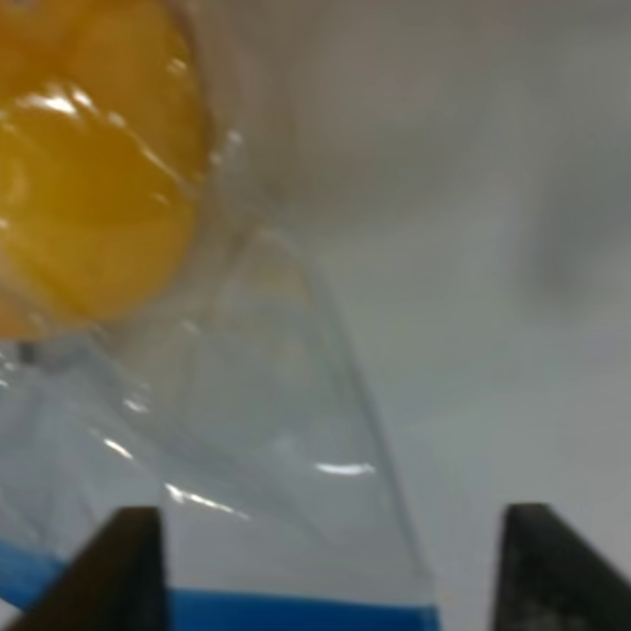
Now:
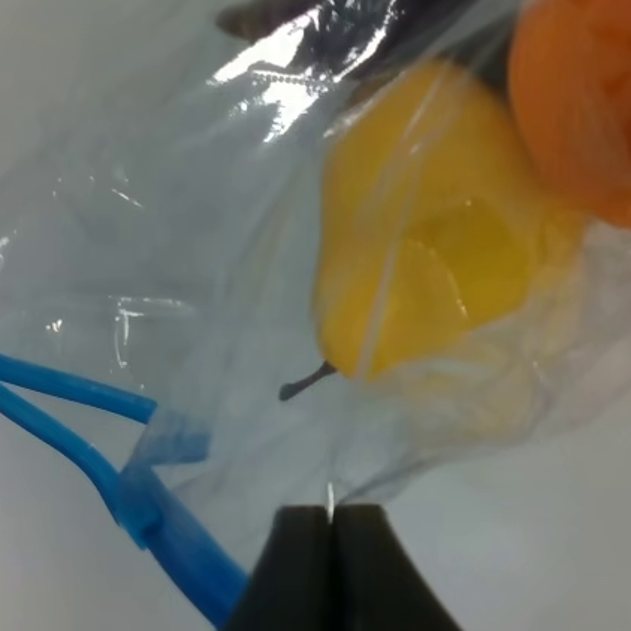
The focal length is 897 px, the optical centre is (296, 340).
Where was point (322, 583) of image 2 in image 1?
on the gripper
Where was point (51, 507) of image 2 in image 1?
out of view
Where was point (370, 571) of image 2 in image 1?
on the gripper
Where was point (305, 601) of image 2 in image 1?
on the gripper
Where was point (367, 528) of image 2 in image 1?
on the gripper
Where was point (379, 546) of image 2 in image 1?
on the gripper
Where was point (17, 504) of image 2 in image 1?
out of view
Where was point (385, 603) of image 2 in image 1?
on the gripper
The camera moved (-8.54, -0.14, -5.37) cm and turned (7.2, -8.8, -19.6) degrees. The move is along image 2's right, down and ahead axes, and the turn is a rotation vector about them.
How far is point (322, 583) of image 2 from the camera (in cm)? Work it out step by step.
Same point in image 1: it moves with the camera, so can't triangulate
Depth by eye ≈ 9.5 cm
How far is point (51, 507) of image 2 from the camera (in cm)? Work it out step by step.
Same point in image 1: out of view, so can't triangulate
Depth by eye ≈ 34.3 cm
